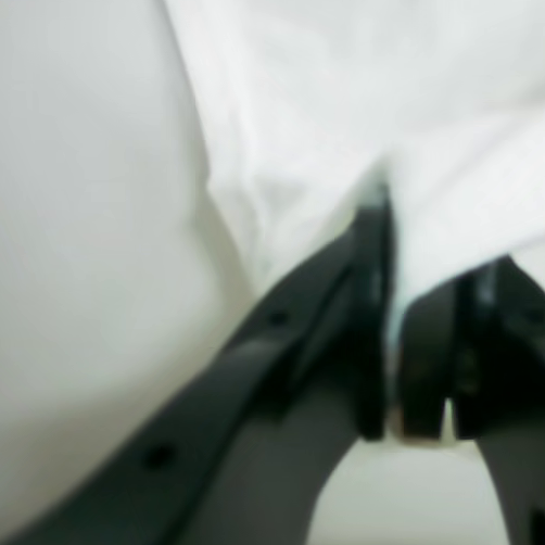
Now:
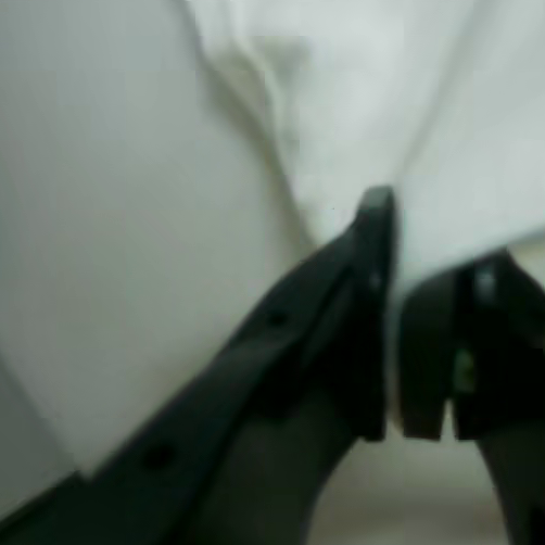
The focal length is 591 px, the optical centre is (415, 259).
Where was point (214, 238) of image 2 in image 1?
[147, 355]
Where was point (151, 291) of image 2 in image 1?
[61, 390]
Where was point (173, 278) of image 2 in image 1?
[90, 382]
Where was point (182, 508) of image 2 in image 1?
on the gripper
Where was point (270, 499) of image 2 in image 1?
on the gripper
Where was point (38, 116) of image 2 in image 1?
out of view
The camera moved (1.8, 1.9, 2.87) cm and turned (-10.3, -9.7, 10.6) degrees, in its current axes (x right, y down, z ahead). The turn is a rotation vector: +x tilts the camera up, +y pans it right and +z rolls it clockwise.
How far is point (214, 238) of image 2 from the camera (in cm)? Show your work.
Match in image 1: (147, 355)
Lens distortion: small
Corrected for the turn = (147, 355) rotated by (10.3, 9.7, -10.6) degrees = (274, 281)
Shift in x = 274 - 214 = 60 px
Pixels from centre = 274 - 415 = -141 px
Depth = (focal length · move right - pixels from centre · move ahead) / shift = (591 · 1.8 - (-141) · 2.87) / 60 = (1063.8 - (-404.67)) / 60 = 1468.47 / 60 = 24.5 cm
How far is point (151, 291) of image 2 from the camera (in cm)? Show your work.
Match in image 1: (61, 390)
Lens distortion: small
Corrected for the turn = (61, 390) rotated by (10.3, 9.7, -10.6) degrees = (210, 324)
Shift in x = 210 - 151 = 59 px
Pixels from centre = 210 - 415 = -205 px
Depth = (focal length · move right - pixels from centre · move ahead) / shift = (591 · 1.8 - (-205) · 2.87) / 59 = (1063.8 - (-588.35)) / 59 = 1652.15 / 59 = 28.0 cm
